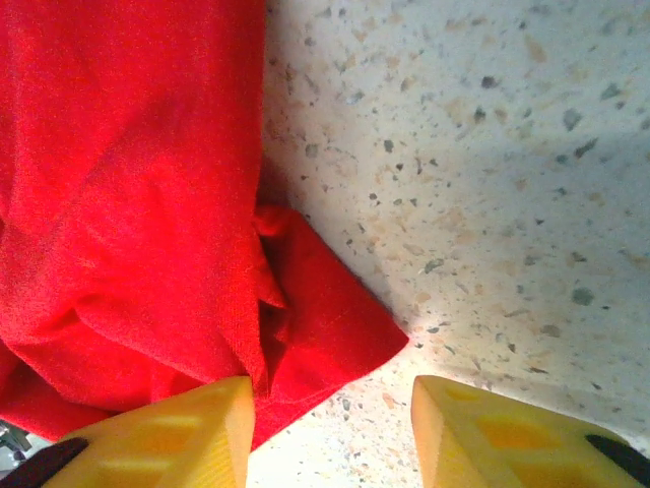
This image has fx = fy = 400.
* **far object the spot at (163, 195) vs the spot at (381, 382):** The spot at (381, 382)
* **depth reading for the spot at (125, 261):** 4.3 in
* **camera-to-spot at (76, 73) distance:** 3.7 in
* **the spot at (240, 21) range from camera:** 3.0 in
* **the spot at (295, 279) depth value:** 3.9 in
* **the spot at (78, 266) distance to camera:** 4.4 in
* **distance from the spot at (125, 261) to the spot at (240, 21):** 2.8 in
